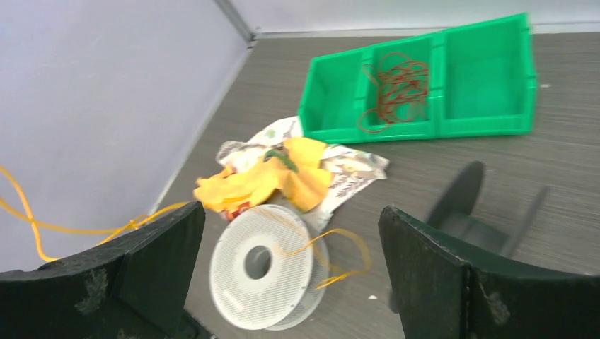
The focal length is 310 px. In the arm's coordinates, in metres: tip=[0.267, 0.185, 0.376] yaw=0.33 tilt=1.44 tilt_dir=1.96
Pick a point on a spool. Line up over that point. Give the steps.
Spool: at (265, 294)
Where the gripper would land: (411, 306)
Gap right in the image ≈ -0.201 m
Gap up in the image ≈ 0.023 m
Image right, in the arm's axes = (cos(yaw), sin(yaw)) = (cos(0.33), sin(0.33)) = (0.946, 0.324)
Image up, in the arm's axes = (-sin(yaw), cos(yaw)) = (-0.324, 0.946)
Move = gap right · image right + gap up · image up = -0.201 · (0.946, 0.324) + 0.023 · (-0.324, 0.946) = (-0.198, -0.043) m
Goal = tip + move = (0.267, 0.185) + (-0.198, -0.043) = (0.069, 0.142) m
Length of the move = √((-0.198)² + (-0.043)²) = 0.203 m
Lined up already (within 0.02 m)? 0.203 ≥ 0.02, so no
